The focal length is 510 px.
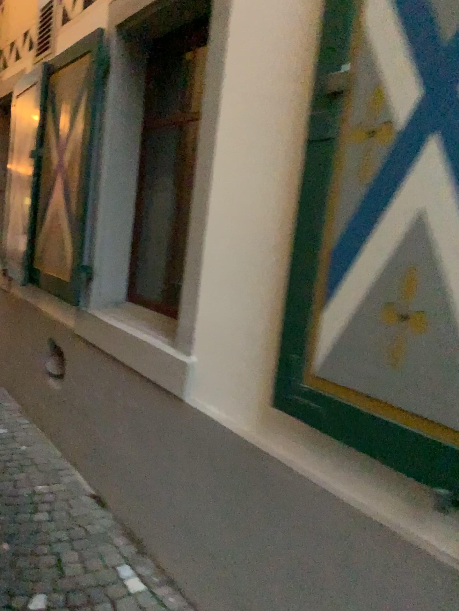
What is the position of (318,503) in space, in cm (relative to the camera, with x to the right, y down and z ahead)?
(25, 57, 142)

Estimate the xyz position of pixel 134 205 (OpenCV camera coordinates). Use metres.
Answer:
(-0.54, -0.53, 2.88)

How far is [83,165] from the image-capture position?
295 centimetres

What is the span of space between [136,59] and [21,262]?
67.5 inches

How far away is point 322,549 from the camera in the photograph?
1.40 metres

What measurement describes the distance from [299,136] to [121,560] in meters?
1.80

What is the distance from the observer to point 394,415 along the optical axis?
1.17 metres

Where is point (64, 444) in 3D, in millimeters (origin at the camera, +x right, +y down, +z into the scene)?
(-1002, 888, 3104)

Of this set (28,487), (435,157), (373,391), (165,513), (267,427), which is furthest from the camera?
(28,487)

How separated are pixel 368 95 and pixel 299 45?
1.48 ft

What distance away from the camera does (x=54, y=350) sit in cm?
346

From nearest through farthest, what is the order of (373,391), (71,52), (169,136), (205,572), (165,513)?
(373,391) < (205,572) < (165,513) < (169,136) < (71,52)

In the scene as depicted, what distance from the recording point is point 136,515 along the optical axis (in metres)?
2.31

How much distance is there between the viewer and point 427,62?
1112 millimetres

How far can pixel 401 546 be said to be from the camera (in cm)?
121

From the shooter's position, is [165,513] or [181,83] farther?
[181,83]

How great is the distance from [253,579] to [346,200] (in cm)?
123

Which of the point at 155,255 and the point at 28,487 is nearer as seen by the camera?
the point at 28,487

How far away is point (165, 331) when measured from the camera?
243 cm

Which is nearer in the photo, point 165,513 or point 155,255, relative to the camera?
point 165,513

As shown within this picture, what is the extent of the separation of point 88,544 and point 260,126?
72.7 inches

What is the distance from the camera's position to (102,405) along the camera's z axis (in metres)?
2.69

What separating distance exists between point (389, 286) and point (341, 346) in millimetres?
210
